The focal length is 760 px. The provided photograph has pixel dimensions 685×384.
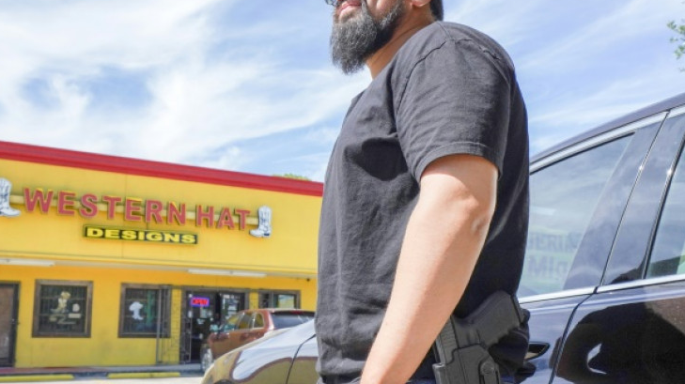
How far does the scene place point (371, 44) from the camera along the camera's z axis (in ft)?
6.28

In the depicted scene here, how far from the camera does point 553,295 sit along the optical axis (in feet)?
7.08

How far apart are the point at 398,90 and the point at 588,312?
2.59 ft

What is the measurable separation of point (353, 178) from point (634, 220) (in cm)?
86

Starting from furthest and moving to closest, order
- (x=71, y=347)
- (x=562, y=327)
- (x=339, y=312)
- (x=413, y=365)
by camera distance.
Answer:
1. (x=71, y=347)
2. (x=562, y=327)
3. (x=339, y=312)
4. (x=413, y=365)

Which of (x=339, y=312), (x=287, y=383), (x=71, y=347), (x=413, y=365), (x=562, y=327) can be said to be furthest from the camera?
(x=71, y=347)

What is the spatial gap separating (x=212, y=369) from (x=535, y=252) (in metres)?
1.91

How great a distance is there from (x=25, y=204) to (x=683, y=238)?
17.3m

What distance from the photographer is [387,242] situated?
1.55 m

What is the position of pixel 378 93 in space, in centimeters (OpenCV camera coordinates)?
(8, -21, 163)

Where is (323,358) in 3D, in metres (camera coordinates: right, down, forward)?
(-0.04, 0.36, 1.66)

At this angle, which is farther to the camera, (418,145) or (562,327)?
(562,327)

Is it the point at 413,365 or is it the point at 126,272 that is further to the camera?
the point at 126,272

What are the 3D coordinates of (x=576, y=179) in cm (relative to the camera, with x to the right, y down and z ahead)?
(75, -4, 242)

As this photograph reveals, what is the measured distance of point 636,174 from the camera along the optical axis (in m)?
2.09

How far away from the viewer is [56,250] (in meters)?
17.6

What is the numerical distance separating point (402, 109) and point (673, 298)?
763 mm

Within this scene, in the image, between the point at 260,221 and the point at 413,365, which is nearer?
the point at 413,365

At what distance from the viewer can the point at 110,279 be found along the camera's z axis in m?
19.6

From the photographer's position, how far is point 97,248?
1813cm

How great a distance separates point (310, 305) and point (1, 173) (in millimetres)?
9661

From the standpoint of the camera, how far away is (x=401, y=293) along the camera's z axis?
136 centimetres

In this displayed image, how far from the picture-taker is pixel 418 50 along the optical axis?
1.55 m
